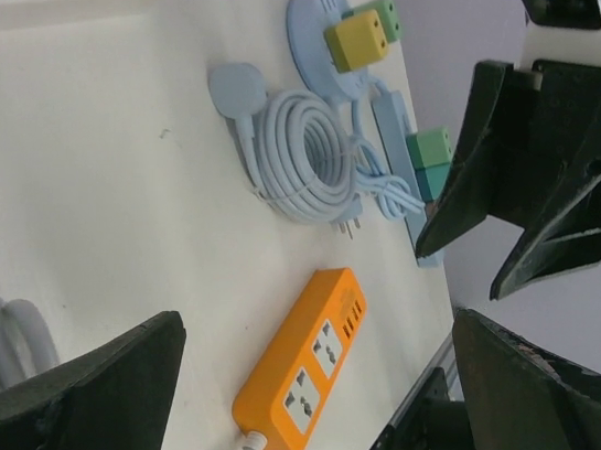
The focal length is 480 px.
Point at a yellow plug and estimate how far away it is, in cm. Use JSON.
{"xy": [282, 397], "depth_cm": 30.4}
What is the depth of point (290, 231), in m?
0.389
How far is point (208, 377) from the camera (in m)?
0.292
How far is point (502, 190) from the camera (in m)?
0.306
